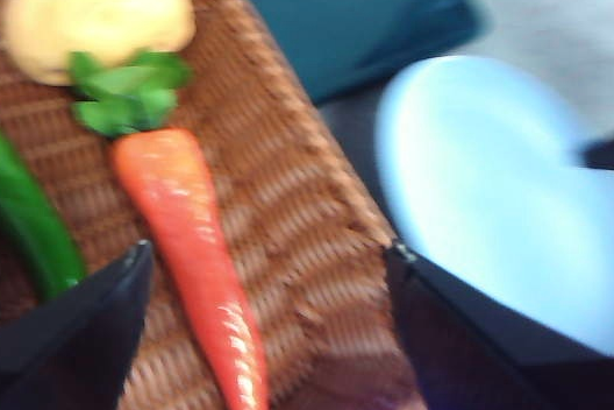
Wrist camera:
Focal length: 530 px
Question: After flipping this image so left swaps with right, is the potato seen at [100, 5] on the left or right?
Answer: right

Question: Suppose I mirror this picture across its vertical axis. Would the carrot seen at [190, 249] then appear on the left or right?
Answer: right

